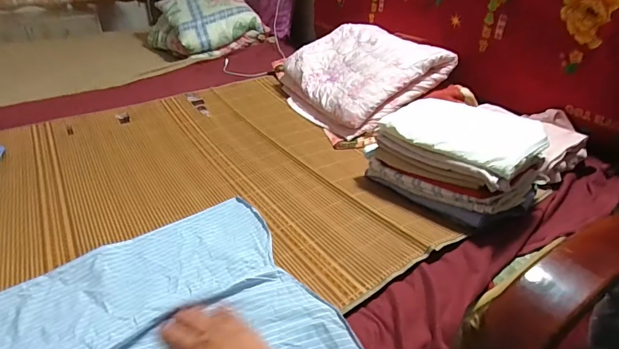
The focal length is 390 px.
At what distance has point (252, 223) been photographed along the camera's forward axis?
728 millimetres

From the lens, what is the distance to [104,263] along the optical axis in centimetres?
61.9

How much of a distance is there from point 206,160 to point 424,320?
629 mm

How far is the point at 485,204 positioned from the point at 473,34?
0.573m

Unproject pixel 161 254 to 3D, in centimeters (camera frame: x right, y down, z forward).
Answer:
(-24.8, 13.4, 64.6)

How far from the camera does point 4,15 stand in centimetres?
213.8

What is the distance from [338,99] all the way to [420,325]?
0.677 meters

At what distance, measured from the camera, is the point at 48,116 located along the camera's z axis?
1.088m

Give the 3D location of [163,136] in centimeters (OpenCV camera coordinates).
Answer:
(-39.3, -10.2, 104.3)

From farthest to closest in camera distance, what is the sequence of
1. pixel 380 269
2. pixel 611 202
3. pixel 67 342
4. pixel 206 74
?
1. pixel 206 74
2. pixel 611 202
3. pixel 380 269
4. pixel 67 342

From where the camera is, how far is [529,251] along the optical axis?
68.2 centimetres

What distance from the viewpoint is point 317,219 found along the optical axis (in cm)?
74.0

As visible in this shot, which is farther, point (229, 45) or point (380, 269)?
point (229, 45)

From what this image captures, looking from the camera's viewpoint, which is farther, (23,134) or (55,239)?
(23,134)

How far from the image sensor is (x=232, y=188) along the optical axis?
0.844m

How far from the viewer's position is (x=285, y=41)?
1737 mm

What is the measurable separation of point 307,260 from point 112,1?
8.236 feet

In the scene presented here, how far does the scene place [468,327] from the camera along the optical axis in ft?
1.857

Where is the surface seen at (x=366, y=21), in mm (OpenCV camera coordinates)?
(197, -530, 1338)

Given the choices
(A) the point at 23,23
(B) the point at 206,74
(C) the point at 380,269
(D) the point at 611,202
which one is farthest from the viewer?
(A) the point at 23,23

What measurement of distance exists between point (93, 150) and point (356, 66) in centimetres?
74.5

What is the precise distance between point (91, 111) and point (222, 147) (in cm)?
44.9

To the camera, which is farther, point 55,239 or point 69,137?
point 69,137
